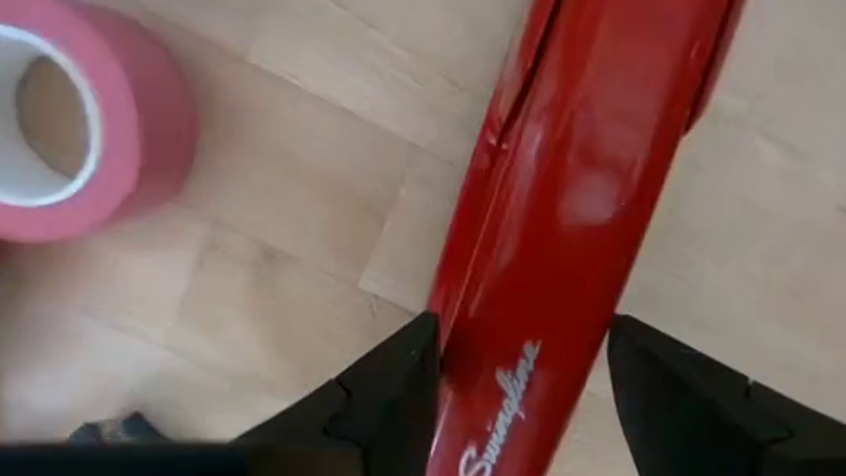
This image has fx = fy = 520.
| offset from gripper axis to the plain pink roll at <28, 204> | 12.3 centimeters to the left, 2.1 centimeters up. |
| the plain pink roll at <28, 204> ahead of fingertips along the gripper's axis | 2.8 centimeters. |
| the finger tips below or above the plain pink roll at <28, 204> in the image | Below. |
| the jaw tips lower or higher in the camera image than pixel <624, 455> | Higher. |
